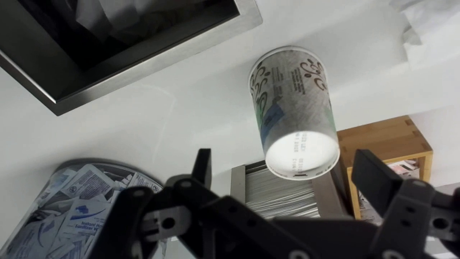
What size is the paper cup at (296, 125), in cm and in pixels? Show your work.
True size ≈ 13.6 cm
Edge pixels: (281, 47), (307, 179)
Size in pixels = √((307 − 281)² + (179 − 47)²) = 135 px
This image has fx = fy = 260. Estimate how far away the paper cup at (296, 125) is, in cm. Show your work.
Distance from the camera = focal length × true size / size in pixels = 260 × 13.6 / 135 = 26.2 cm
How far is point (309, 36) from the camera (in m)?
0.264
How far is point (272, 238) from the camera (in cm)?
7.5
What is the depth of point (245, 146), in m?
0.373
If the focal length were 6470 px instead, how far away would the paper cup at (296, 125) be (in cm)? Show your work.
Distance from the camera = focal length × true size / size in pixels = 6470 × 13.6 / 135 = 651.8 cm
